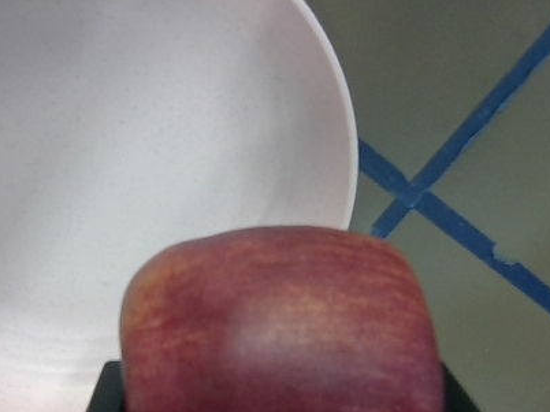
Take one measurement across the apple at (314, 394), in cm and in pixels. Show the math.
True span ≈ 5.9 cm
Opposite edges: (127, 408), (442, 386)
Span in the image = √((442 − 127)² + (408 − 386)²) = 316 px
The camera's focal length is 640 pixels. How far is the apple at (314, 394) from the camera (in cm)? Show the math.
Distance from the camera = focal length × true span / span in the image = 640 × 5.9 / 316 = 11.9 cm
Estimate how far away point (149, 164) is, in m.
0.24
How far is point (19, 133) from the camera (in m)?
0.23
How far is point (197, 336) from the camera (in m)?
0.12
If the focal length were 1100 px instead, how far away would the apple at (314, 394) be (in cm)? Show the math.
Distance from the camera = focal length × true span / span in the image = 1100 × 5.9 / 316 = 20.5 cm
